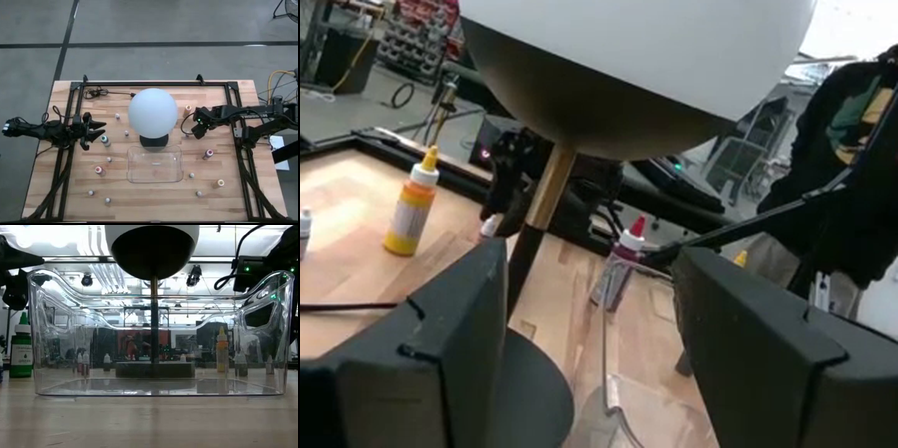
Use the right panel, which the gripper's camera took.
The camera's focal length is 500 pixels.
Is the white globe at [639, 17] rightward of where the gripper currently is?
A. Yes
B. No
A.
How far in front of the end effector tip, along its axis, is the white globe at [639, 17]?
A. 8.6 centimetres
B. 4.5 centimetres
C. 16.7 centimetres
C.
